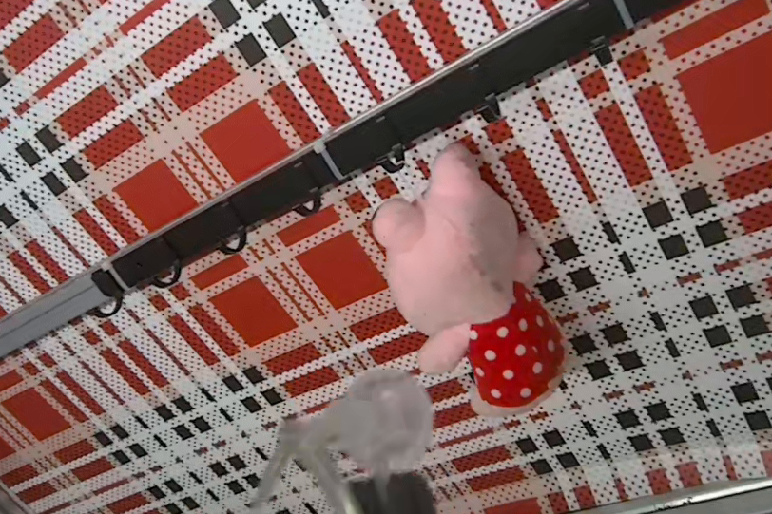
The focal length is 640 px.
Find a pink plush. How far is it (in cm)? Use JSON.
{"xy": [463, 264], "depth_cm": 45.9}
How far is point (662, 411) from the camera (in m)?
0.622
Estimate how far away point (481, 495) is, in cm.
73.0
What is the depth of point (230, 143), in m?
0.561
